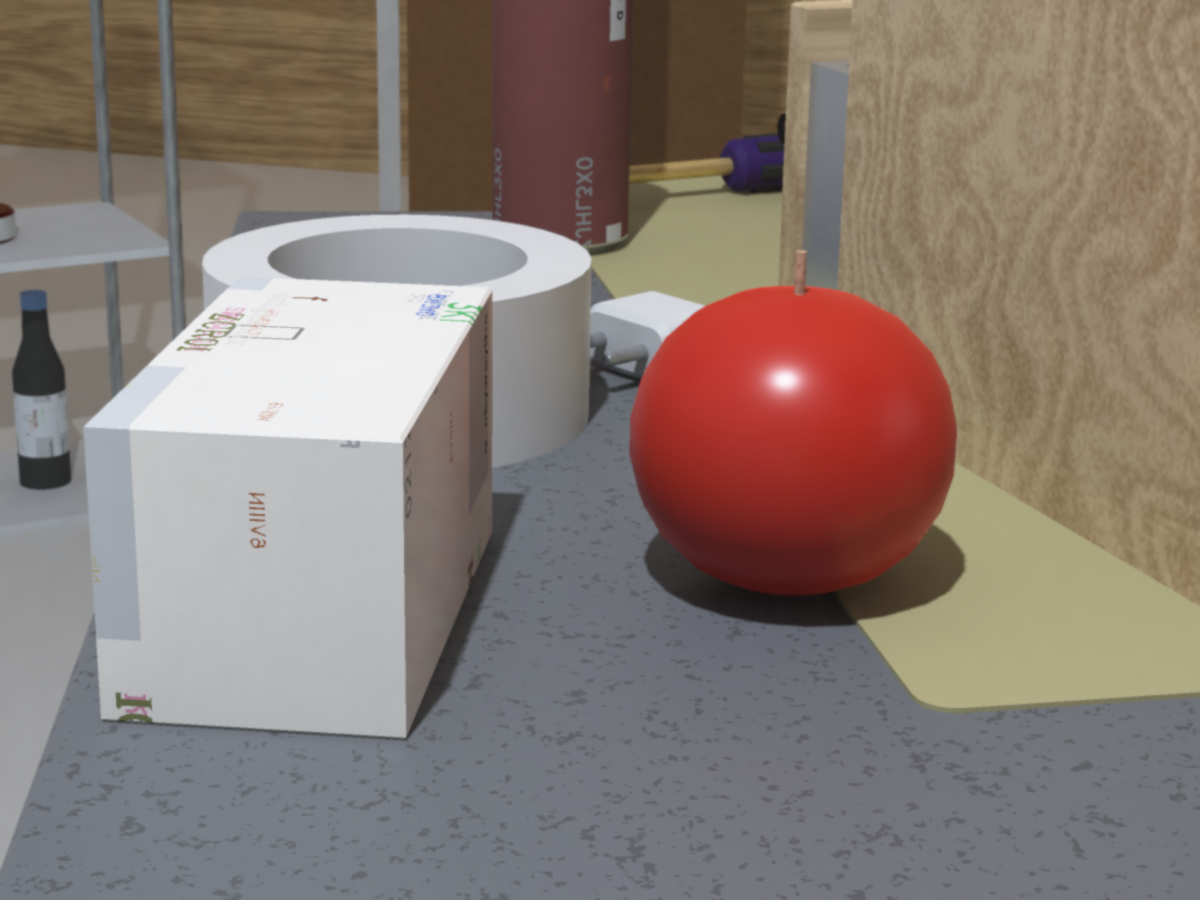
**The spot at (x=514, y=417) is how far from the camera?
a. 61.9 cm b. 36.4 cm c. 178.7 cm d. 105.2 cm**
a

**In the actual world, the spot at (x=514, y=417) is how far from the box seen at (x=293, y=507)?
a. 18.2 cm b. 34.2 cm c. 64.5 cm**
a

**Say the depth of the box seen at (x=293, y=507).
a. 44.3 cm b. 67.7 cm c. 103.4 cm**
a

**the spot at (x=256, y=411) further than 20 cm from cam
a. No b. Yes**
b

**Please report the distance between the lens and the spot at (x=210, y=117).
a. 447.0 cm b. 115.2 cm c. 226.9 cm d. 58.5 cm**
a

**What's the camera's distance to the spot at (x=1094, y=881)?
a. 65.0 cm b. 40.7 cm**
b

